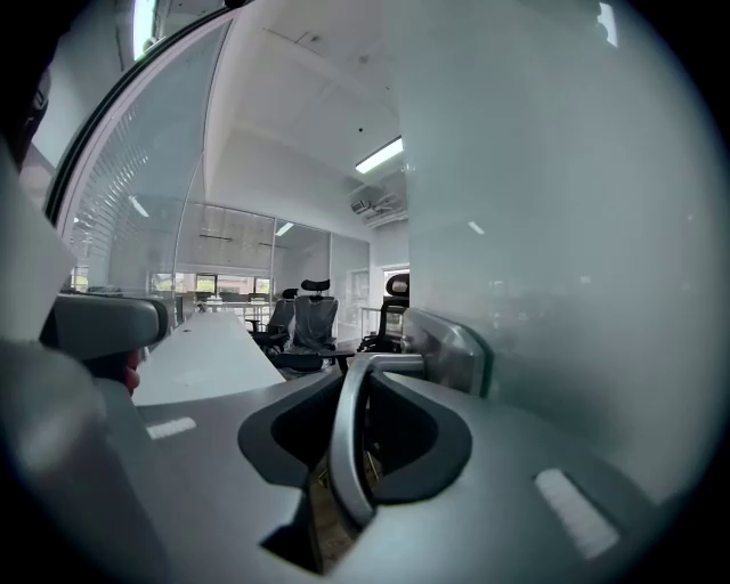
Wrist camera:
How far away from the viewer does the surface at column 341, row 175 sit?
~3.689 m
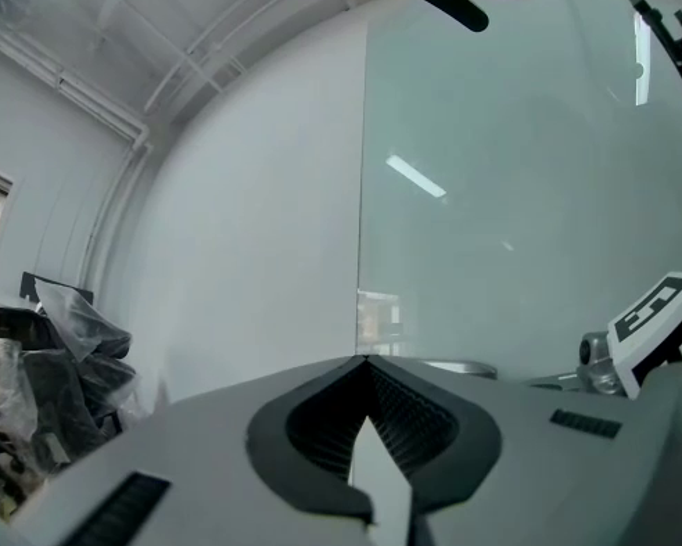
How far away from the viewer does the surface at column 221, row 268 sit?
~0.677 m
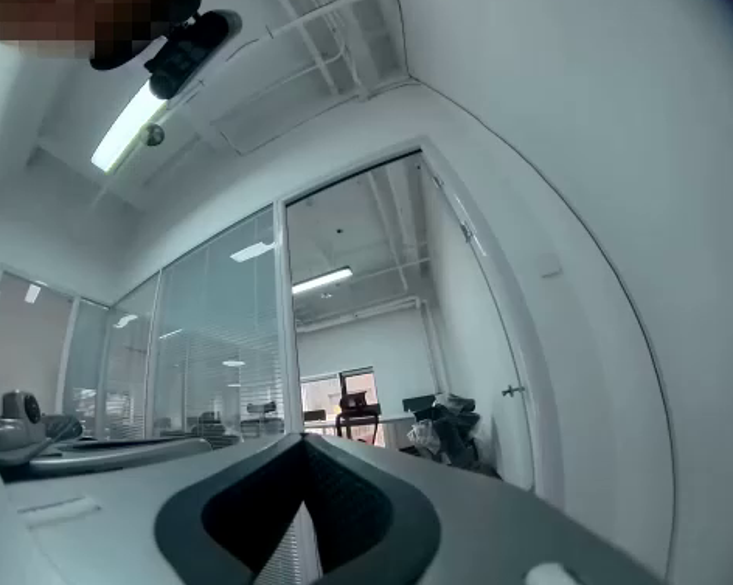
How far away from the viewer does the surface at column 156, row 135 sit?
~1.145 m
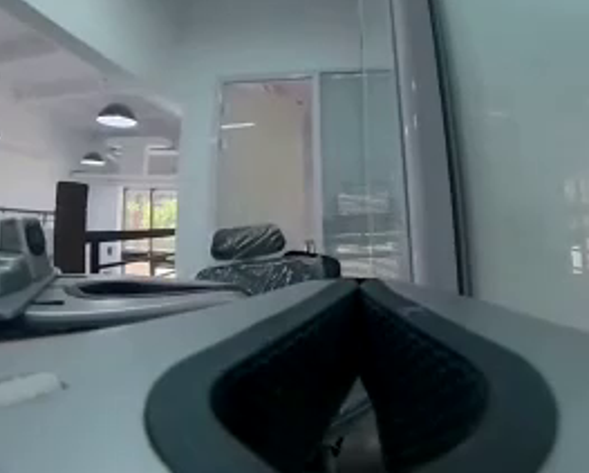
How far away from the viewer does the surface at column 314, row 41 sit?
~2.952 m
